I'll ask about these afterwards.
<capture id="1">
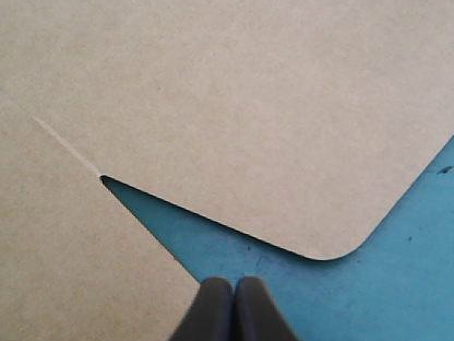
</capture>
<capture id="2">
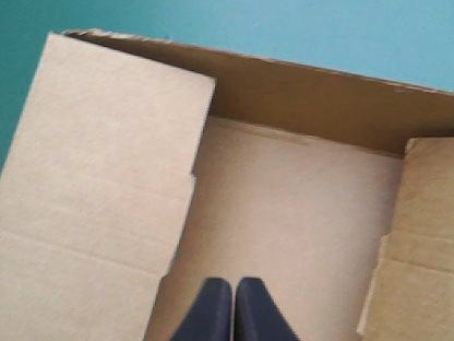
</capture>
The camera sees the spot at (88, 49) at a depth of 298 millimeters.
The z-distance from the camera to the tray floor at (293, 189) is 378 millimeters.
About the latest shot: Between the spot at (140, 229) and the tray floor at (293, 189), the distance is 136 millimeters.
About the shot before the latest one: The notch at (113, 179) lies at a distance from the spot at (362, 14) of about 130 millimeters.
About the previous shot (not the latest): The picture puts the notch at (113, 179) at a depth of 225 millimeters.
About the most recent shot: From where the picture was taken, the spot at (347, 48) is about 398 millimeters away.
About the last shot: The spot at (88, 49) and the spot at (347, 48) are 195 millimeters apart.
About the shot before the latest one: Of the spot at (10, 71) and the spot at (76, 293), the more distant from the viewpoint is the spot at (10, 71).
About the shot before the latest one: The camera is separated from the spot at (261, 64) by 235 millimeters.
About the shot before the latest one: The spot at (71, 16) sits 249 millimeters from the camera.
